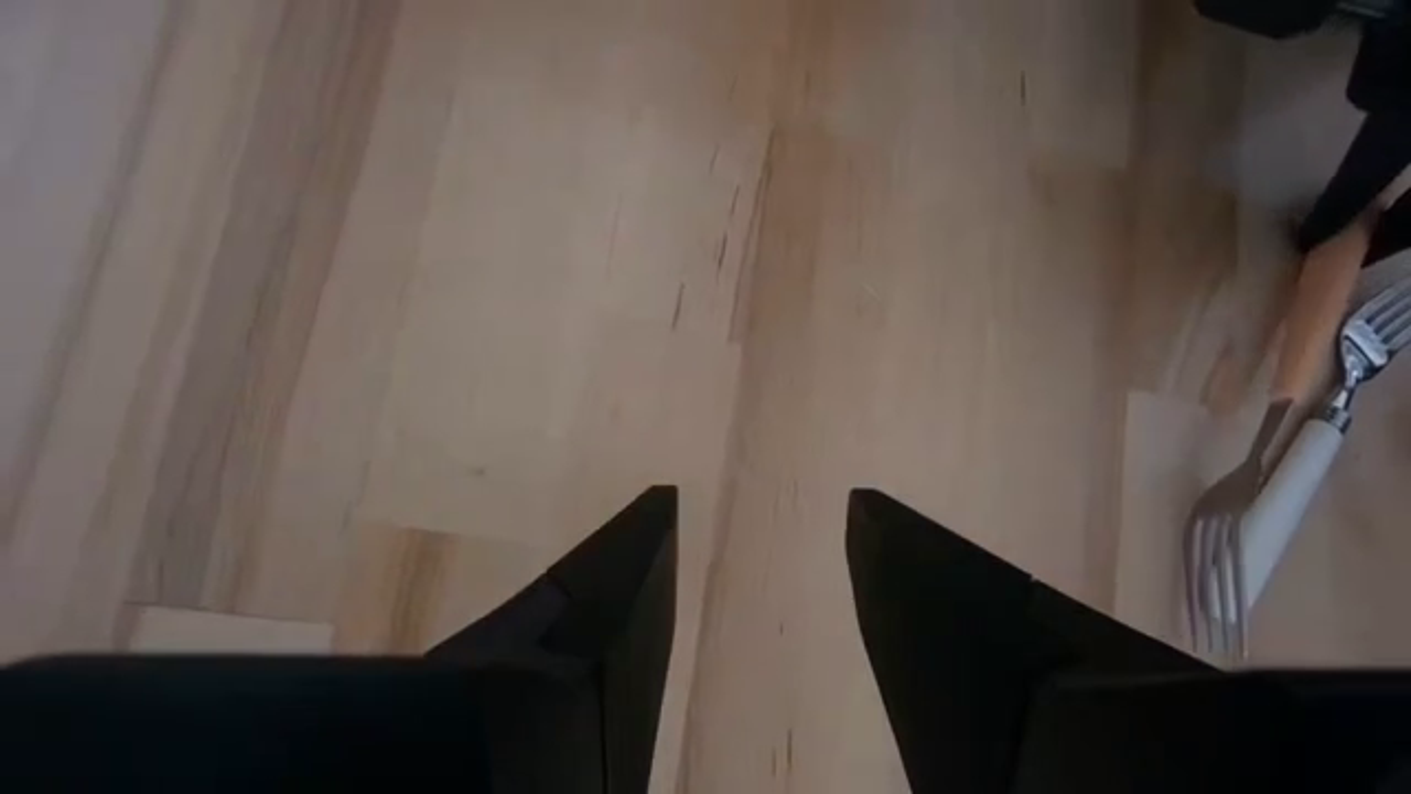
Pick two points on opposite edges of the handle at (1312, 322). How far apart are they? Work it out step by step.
Physical size ≈ 6.5 cm
Edge pixels: (1285, 400), (1344, 231)
Size in pixels = √((1344 - 1285)² + (400 - 231)²) = 179 px
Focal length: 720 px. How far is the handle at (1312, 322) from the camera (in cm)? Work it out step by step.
Distance from the camera = focal length × physical size / size in pixels = 720 × 6.5 / 179 = 26.1 cm
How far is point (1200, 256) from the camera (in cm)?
25.9
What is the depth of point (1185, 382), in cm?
25.0
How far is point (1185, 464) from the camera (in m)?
0.247
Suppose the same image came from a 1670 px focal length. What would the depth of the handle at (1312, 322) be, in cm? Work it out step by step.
Distance from the camera = focal length × physical size / size in pixels = 1670 × 6.5 / 179 = 60.6 cm
